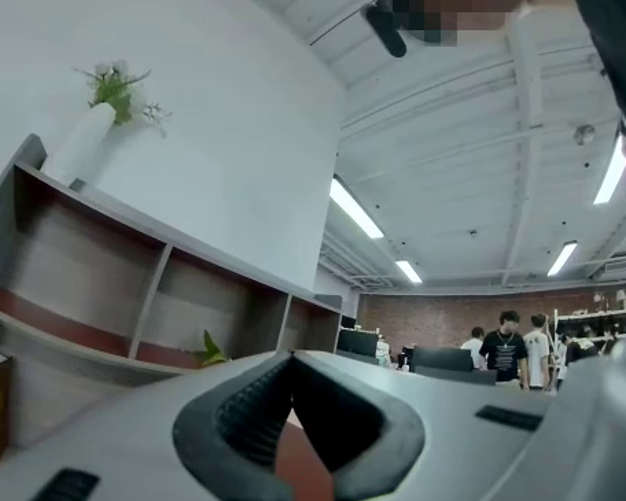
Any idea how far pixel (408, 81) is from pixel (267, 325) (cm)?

about 181 centimeters

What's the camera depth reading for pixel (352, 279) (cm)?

about 504 centimeters

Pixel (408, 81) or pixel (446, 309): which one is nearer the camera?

pixel (408, 81)

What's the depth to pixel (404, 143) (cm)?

about 174 centimeters

